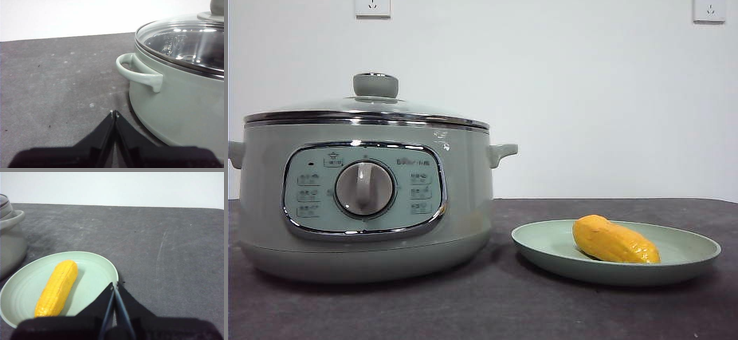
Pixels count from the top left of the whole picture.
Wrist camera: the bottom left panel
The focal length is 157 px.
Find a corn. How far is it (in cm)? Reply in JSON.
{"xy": [58, 288], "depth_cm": 25.1}
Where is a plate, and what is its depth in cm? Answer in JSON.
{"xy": [100, 273], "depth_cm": 32.8}
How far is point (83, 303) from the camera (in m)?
0.27
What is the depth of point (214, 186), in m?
0.65
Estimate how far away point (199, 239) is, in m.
0.46
